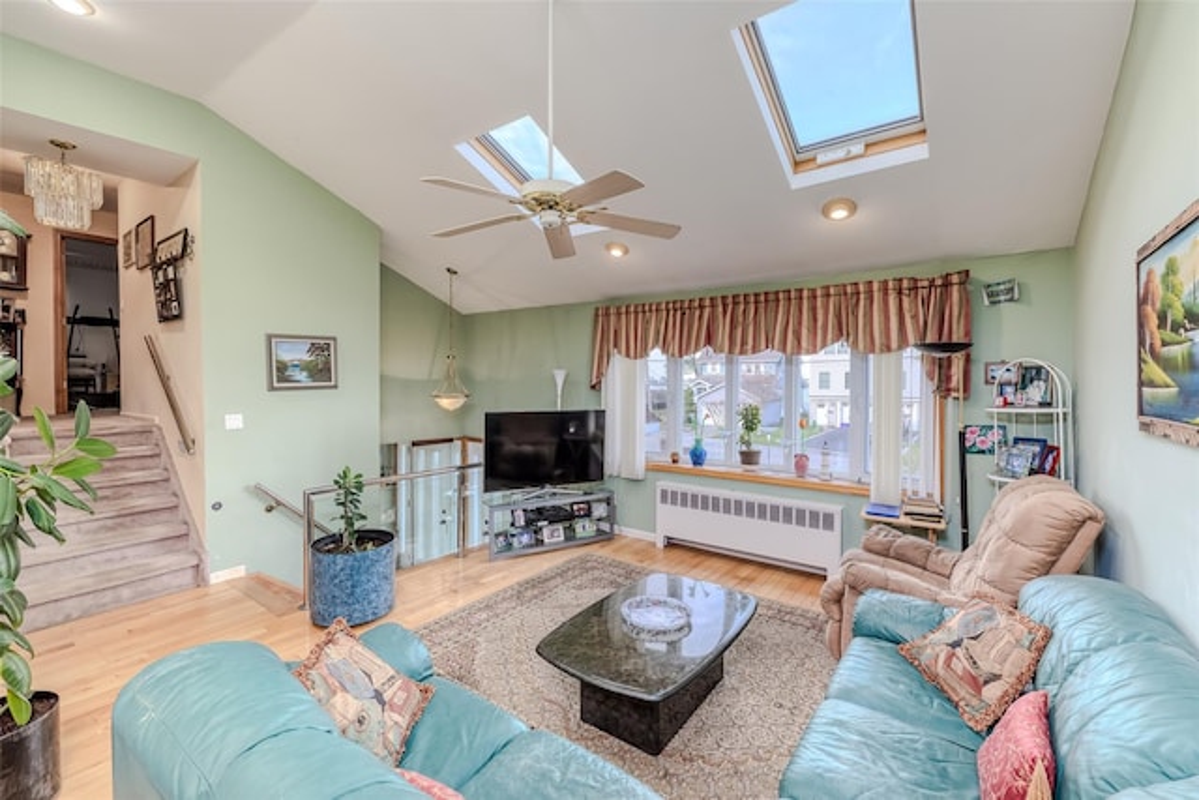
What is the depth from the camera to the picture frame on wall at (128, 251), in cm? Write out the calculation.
Edge pixels: (127, 230), (128, 269)
True span across the line of sight ≈ 35.8 cm
Span in the image = √((128 − 127)² + (269 − 230)²) = 39 px
Focal length ≈ 520 px
Depth = focal length × true span / span in the image = 520 × 35.8 / 39 = 477.3 cm
